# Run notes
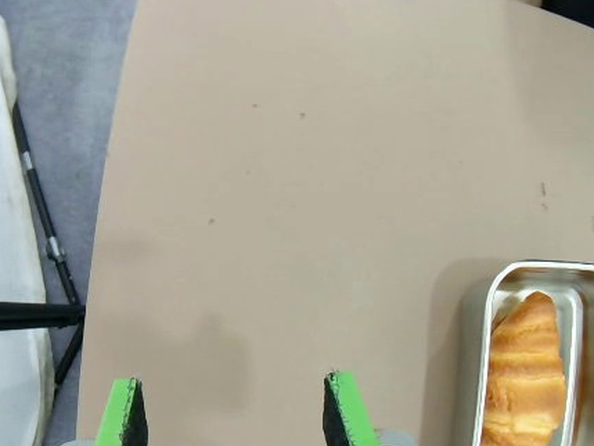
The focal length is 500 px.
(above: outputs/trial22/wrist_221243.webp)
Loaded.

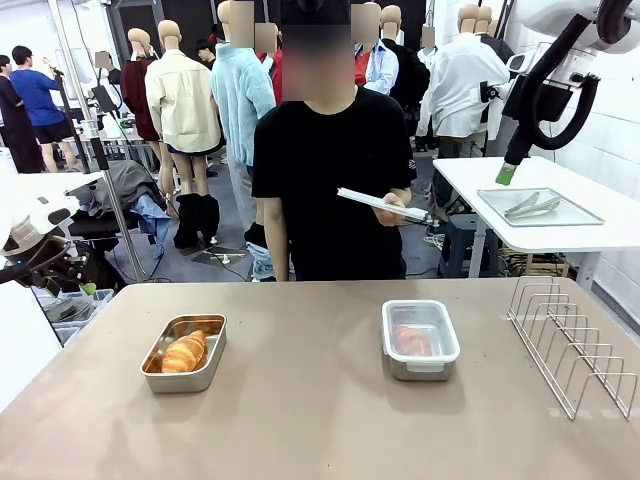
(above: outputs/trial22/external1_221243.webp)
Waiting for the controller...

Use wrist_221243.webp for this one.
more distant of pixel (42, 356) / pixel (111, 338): pixel (42, 356)
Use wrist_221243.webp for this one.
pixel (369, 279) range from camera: 330 mm
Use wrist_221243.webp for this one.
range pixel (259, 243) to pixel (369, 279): 76 mm
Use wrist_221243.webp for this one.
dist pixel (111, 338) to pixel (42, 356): 896 mm
